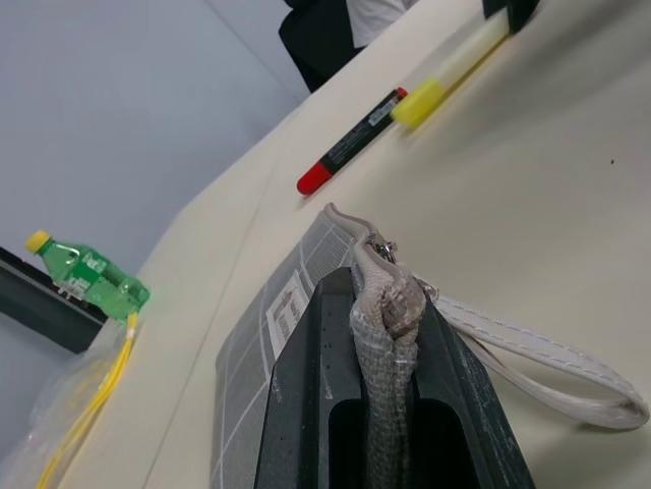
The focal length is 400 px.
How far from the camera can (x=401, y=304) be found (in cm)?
7.1

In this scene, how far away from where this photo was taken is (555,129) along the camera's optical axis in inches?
7.40

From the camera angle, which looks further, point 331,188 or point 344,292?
point 331,188

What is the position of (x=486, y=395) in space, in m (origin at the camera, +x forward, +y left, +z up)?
(0.061, -0.024, -0.023)

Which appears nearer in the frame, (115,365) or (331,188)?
(331,188)

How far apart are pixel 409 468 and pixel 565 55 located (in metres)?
0.247

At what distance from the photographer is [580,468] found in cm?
9.5

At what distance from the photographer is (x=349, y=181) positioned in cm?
33.3

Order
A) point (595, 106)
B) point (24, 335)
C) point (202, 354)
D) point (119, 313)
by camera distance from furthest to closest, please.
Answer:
point (24, 335), point (119, 313), point (202, 354), point (595, 106)

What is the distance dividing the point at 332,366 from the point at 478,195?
0.160 m

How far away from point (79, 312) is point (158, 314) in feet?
1.756

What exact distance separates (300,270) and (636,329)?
0.424 ft

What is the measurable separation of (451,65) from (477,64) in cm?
2.3

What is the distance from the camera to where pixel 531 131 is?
200 millimetres

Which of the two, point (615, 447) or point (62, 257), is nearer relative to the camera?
point (615, 447)

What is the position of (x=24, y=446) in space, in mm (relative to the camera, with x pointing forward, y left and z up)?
(484, 361, -239)

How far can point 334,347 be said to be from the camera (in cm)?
6.5

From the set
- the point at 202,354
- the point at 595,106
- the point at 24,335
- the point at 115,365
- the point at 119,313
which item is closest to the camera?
the point at 595,106

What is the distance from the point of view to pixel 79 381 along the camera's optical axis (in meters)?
0.497

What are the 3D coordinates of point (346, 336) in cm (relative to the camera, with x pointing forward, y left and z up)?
(6.8, -0.3, -1.5)

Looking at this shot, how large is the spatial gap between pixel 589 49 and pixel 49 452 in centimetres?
55.6

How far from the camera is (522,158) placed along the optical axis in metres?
0.192

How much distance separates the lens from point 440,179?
231mm
